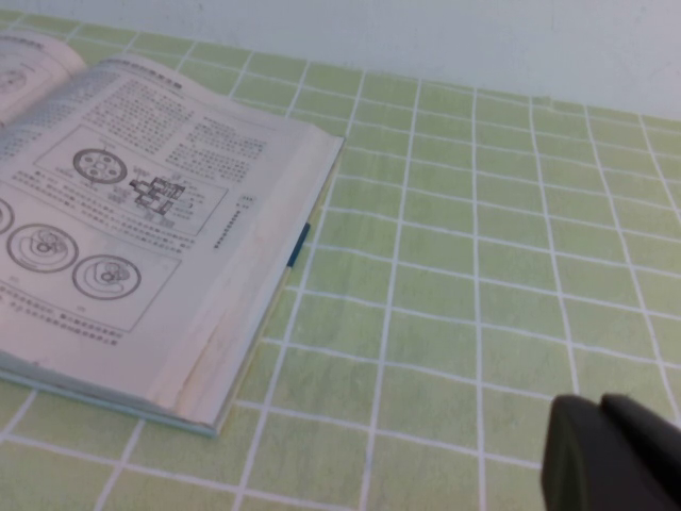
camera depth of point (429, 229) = 0.38 meters
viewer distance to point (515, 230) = 0.40 meters
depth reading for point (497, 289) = 0.36 meters
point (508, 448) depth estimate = 0.29 meters
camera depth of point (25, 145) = 0.36 meters
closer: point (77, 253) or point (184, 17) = Point (77, 253)
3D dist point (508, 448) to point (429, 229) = 0.14 meters
